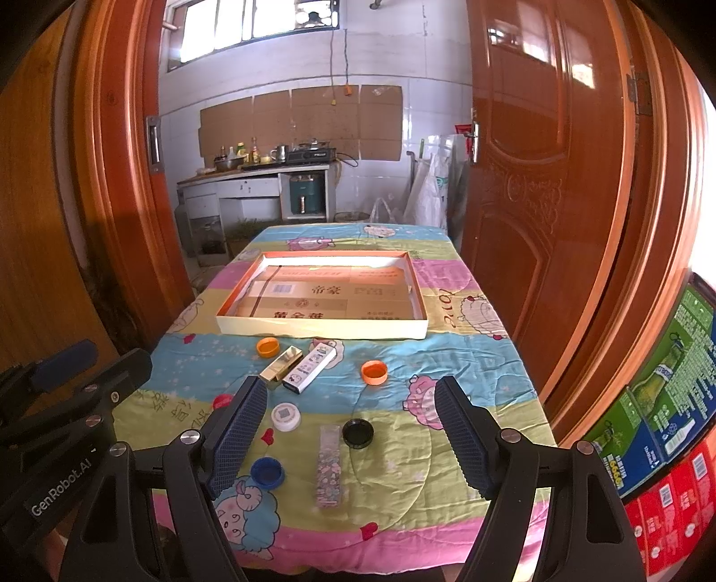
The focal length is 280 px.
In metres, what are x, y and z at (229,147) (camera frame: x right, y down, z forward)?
(-1.096, -1.407, 1.974)

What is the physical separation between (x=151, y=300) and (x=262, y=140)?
7.093 ft

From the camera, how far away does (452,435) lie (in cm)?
9.1

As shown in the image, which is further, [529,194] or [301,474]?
[529,194]

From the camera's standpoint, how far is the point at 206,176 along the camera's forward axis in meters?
1.667

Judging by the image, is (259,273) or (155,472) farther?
(259,273)

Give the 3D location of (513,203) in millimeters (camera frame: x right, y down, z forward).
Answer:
(505, -323, 722)

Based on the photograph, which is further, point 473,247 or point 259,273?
point 473,247

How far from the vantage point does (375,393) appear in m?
0.295

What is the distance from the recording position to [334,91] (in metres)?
1.714

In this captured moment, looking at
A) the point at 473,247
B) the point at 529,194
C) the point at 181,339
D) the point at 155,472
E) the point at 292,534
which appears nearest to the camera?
the point at 155,472

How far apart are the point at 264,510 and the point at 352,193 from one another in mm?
2267

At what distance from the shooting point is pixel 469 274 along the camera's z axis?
0.537 meters

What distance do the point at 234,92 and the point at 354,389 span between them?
102.87 inches

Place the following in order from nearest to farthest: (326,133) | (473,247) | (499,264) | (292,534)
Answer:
(292,534) < (499,264) < (473,247) < (326,133)

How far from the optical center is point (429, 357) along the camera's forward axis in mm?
341

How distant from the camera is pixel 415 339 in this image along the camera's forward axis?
36.8 centimetres

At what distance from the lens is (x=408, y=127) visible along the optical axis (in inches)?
73.00

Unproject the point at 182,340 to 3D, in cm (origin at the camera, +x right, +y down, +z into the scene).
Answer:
(-26.2, 5.2, 36.5)

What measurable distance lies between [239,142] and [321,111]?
0.762 meters

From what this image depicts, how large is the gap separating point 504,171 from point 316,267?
0.721m

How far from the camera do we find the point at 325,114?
1827 millimetres

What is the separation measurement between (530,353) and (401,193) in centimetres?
182.7
